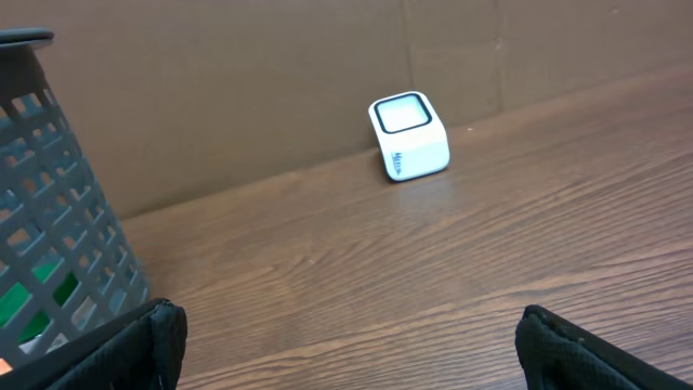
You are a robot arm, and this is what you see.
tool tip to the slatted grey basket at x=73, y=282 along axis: 0.13 m
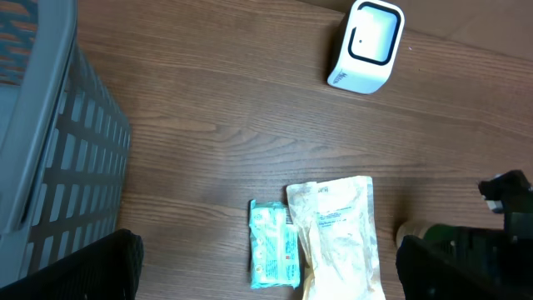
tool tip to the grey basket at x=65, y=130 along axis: 0.10 m
